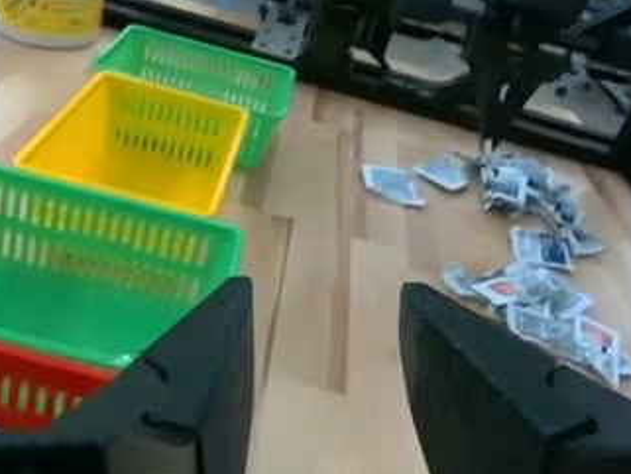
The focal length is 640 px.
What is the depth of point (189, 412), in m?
0.063
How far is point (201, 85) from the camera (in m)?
0.579
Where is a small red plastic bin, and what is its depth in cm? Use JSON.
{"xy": [16, 386], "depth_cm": 24.2}
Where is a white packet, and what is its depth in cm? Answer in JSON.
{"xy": [392, 181], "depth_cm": 55.8}
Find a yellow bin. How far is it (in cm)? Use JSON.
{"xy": [142, 140], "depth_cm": 48.2}
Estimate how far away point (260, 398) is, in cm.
32.2
